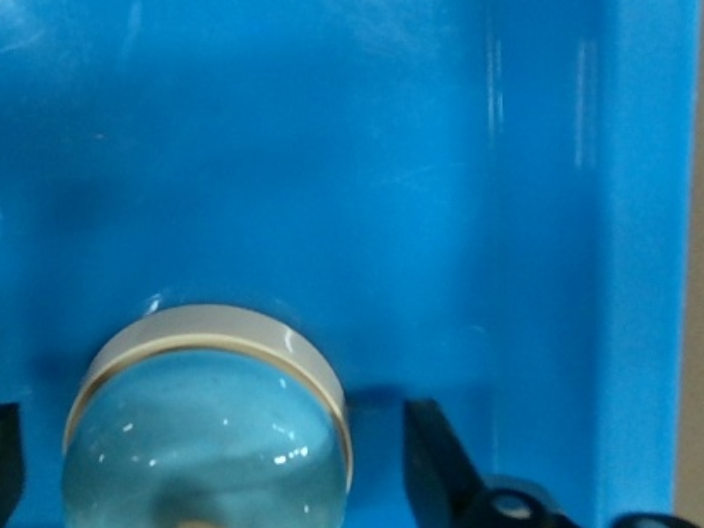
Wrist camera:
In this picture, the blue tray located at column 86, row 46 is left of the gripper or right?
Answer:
left
